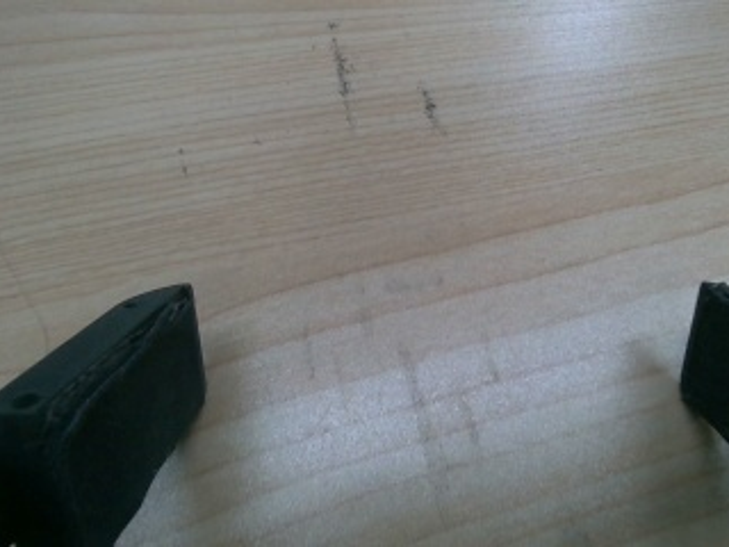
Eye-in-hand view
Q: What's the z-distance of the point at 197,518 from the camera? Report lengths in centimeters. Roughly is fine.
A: 9cm
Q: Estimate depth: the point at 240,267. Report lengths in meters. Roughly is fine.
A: 0.11m
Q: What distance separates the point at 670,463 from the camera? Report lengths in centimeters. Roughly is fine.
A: 9cm
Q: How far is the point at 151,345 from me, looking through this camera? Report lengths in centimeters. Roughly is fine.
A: 7cm
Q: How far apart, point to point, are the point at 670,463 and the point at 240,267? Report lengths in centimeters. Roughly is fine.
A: 9cm
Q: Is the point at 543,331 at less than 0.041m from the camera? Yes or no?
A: no
